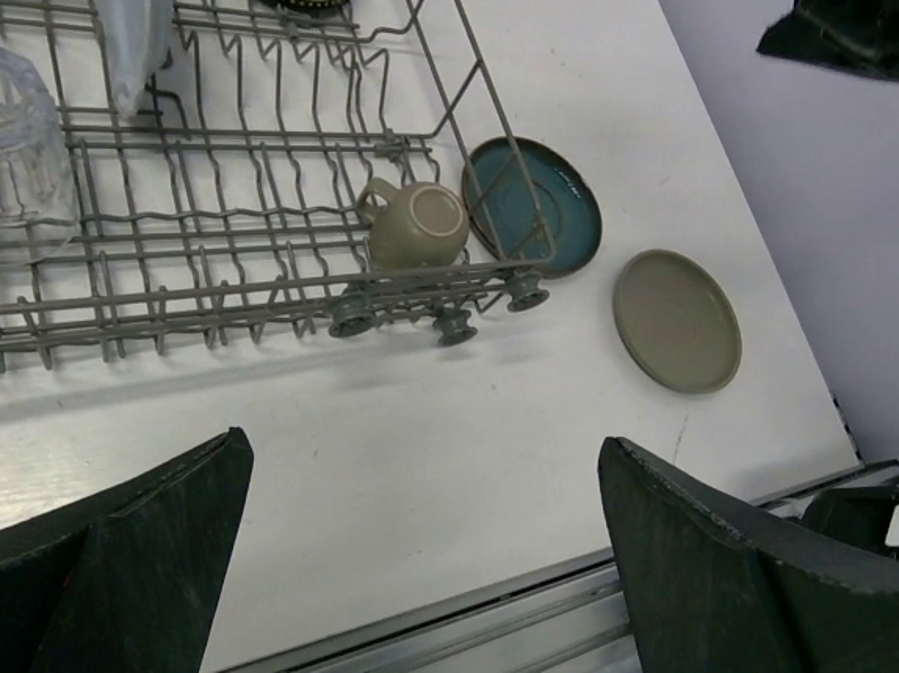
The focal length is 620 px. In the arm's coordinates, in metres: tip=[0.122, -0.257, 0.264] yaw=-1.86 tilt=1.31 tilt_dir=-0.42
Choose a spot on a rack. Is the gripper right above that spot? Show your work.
Rack: at (224, 233)
Spot straight below the gripper: (246, 551)
Gap right in the image ≈ -0.044 m
Gap up in the image ≈ 0.206 m
Image right, in the arm's axes = (cos(yaw), sin(yaw)) = (cos(-1.86), sin(-1.86)) = (-0.285, -0.958)
Image up, in the arm's axes = (-sin(yaw), cos(yaw)) = (0.958, -0.285)
Move = gap right × image right + gap up × image up = -0.044 × (-0.285, -0.958) + 0.206 × (0.958, -0.285) = (0.210, -0.017) m
New position = tip + move = (0.122, -0.257) + (0.210, -0.017) = (0.332, -0.274) m
Distance to move = √(0.210² + (-0.017)²) = 0.211 m
Lined up (within 0.02 m)? 0.211 ≥ 0.02, so no
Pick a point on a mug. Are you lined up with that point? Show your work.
Mug: at (423, 226)
Spot straight below the gripper: (246, 551)
Gap right in the image ≈ 0.077 m
Gap up in the image ≈ 0.212 m
Image right, in the arm's axes = (cos(yaw), sin(yaw)) = (cos(-1.86), sin(-1.86)) = (-0.285, -0.958)
Image up, in the arm's axes = (-sin(yaw), cos(yaw)) = (0.958, -0.285)
Move = gap right × image right + gap up × image up = 0.077 × (-0.285, -0.958) + 0.212 × (0.958, -0.285) = (0.181, -0.134) m
New position = tip + move = (0.122, -0.257) + (0.181, -0.134) = (0.303, -0.391) m
Distance to move = √(0.181² + (-0.134)²) = 0.225 m
Lined up (within 0.02 m)? 0.225 ≥ 0.02, so no
